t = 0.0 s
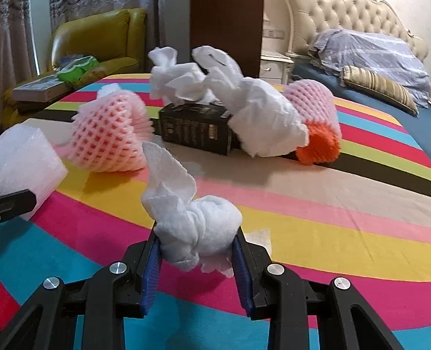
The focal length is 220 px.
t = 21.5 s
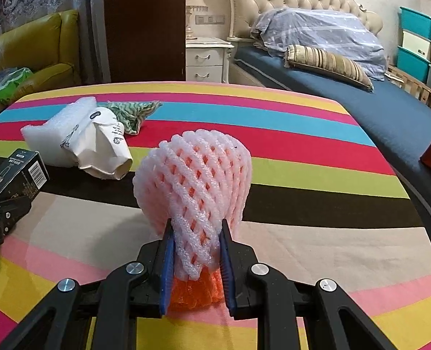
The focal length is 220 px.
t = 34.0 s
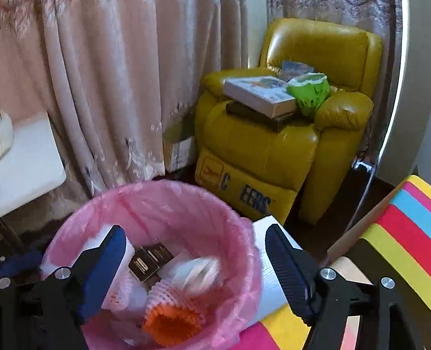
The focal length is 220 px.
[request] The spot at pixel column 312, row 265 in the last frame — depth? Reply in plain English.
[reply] That's 0.082 m.
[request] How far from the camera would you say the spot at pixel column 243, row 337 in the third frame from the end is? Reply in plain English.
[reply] Around 0.102 m.
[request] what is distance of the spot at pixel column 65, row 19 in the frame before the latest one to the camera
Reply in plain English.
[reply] About 1.007 m from the camera.
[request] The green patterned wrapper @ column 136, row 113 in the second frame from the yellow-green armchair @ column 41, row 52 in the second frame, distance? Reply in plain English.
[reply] Approximately 1.484 m.
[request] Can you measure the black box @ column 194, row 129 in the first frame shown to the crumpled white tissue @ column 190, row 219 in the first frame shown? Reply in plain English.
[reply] Somewhere around 0.149 m.
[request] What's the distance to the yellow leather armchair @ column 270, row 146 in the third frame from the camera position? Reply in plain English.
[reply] The camera is 0.938 m from the yellow leather armchair @ column 270, row 146 in the third frame.
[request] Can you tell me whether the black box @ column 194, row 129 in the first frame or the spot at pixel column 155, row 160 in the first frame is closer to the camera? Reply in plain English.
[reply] The nearer one is the spot at pixel column 155, row 160 in the first frame.
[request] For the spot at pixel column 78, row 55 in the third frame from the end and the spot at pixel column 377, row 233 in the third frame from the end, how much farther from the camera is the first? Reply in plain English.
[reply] Close to 0.998 m.
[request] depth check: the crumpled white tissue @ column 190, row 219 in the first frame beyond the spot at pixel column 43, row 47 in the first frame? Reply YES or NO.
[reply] NO
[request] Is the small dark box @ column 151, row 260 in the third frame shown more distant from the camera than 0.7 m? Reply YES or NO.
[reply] NO
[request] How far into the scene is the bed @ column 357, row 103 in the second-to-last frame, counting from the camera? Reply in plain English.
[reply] Roughly 0.810 m.
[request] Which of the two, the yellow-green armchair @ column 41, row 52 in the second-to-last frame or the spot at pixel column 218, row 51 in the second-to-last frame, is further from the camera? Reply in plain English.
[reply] That would be the spot at pixel column 218, row 51 in the second-to-last frame.
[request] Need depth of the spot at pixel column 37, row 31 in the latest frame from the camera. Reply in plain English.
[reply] Close to 0.527 m.
